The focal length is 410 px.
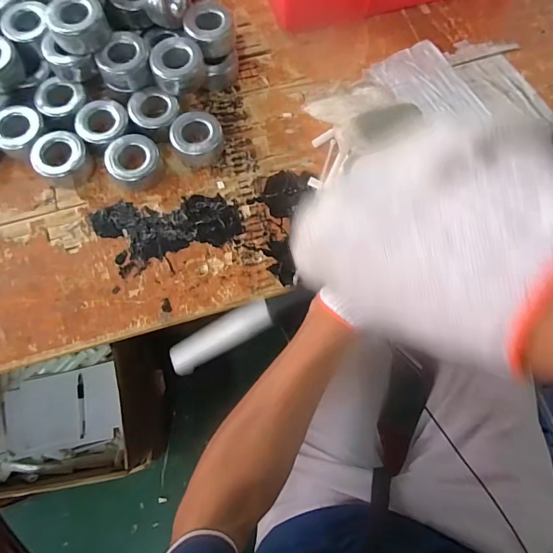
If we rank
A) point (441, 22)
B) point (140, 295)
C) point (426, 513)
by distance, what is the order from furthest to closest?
1. point (441, 22)
2. point (426, 513)
3. point (140, 295)

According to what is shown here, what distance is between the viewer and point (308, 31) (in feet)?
1.931

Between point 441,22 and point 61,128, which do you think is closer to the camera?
point 61,128

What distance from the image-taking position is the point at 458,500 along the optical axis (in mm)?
517

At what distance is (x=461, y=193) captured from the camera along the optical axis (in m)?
0.146

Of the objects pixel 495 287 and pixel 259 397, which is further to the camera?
pixel 259 397

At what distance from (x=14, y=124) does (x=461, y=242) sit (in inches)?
21.79

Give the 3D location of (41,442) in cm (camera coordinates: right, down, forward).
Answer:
(-50.8, 35.8, 88.4)

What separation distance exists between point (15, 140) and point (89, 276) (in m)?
0.200

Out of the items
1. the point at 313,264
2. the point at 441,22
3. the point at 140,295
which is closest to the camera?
the point at 313,264

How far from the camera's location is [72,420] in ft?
2.998

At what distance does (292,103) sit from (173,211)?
217 millimetres

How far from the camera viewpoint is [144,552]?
111.0cm

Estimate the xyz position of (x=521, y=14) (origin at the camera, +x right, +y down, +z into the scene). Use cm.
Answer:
(36.6, -39.2, 61.3)

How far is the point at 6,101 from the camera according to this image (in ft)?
1.701

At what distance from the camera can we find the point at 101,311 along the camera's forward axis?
461 mm

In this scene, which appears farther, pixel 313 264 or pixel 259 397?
pixel 259 397

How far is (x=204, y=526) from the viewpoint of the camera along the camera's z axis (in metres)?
0.348

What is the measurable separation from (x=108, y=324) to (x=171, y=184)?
0.183 m

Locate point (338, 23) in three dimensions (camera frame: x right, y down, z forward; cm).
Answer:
(9.0, -36.5, 59.1)

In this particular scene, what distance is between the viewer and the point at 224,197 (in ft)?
1.649

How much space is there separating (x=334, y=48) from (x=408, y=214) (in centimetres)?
52.6

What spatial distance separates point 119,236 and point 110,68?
0.660 feet
